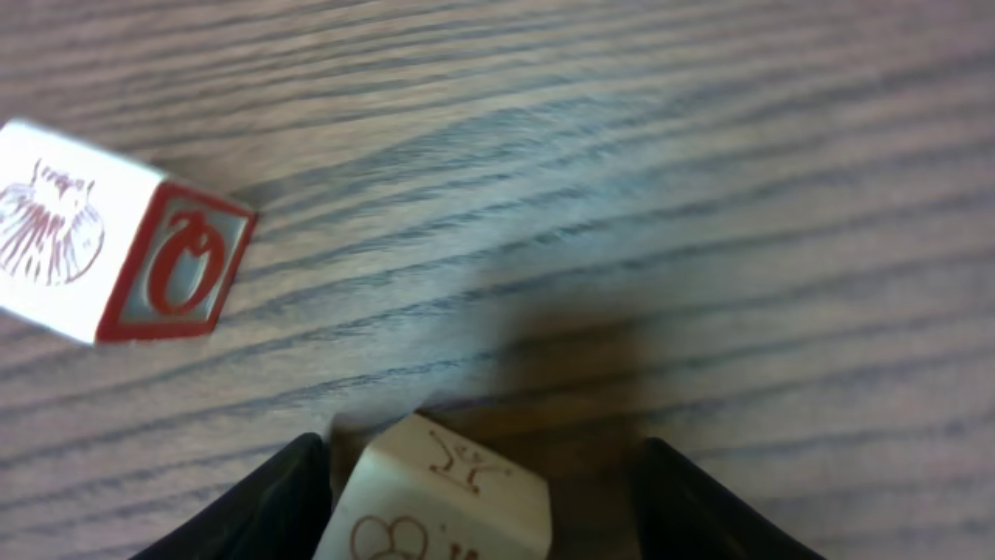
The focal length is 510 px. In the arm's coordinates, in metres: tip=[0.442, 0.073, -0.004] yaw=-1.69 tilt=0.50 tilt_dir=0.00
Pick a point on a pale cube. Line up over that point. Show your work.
Pale cube: at (453, 497)
Spot straight below the gripper: (491, 463)
Gap right in the picture ~ -0.004 m
Gap up in the picture ~ 0.002 m
Picture right, in the arm's axes = (cos(yaw), sin(yaw)) = (cos(-1.69), sin(-1.69)) = (-0.119, -0.993)
Picture up, in the arm's axes = (-sin(yaw), cos(yaw)) = (0.993, -0.119)
Move = gap right * picture right + gap up * picture up = -0.004 * (-0.119, -0.993) + 0.002 * (0.993, -0.119) = (0.002, 0.004) m
Target = tip + move = (0.442, 0.073) + (0.002, 0.004) = (0.444, 0.077) m
Distance to move = sqrt(0.002**2 + 0.004**2) = 0.004 m
Lined up before the move (within 0.02 m)? 0.004 < 0.02, so yes
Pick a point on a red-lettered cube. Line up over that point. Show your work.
Red-lettered cube: at (126, 234)
Spot straight below the gripper: (491, 463)
Gap right in the picture ~ -0.056 m
Gap up in the picture ~ 0.041 m
Picture right, in the arm's axes = (cos(yaw), sin(yaw)) = (cos(-1.69), sin(-1.69)) = (-0.119, -0.993)
Picture up, in the arm's axes = (-sin(yaw), cos(yaw)) = (0.993, -0.119)
Move = gap right * picture right + gap up * picture up = -0.056 * (-0.119, -0.993) + 0.041 * (0.993, -0.119) = (0.047, 0.051) m
Target = tip + move = (0.442, 0.073) + (0.047, 0.051) = (0.489, 0.124) m
Distance to move = sqrt(0.047**2 + 0.051**2) = 0.069 m
Lined up before the move (within 0.02 m)? 0.069 >= 0.02, so no
